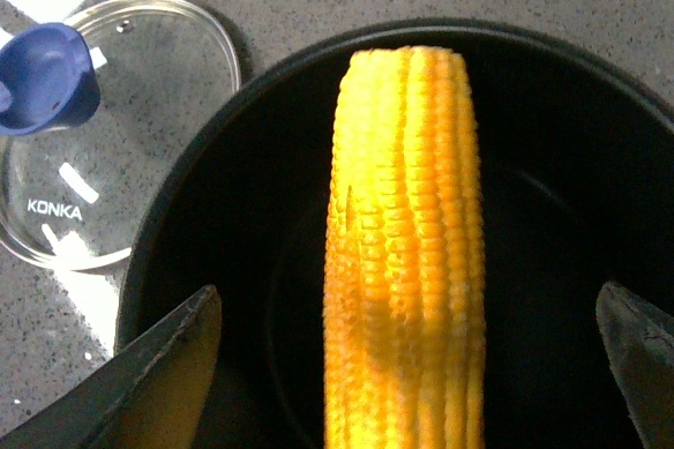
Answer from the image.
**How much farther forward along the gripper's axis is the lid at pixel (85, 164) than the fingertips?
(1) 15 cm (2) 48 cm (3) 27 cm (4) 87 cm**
(1)

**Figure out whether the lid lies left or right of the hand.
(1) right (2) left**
(2)

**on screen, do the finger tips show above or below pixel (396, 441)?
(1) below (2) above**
(2)

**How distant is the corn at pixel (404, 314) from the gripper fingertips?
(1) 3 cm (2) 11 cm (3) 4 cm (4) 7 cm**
(1)

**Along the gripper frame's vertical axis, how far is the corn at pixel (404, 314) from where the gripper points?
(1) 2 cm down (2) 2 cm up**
(1)

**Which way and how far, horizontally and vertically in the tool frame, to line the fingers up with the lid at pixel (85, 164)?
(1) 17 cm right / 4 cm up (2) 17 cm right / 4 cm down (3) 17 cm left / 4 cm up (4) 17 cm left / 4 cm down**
(4)

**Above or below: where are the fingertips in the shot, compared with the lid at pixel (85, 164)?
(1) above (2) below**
(2)

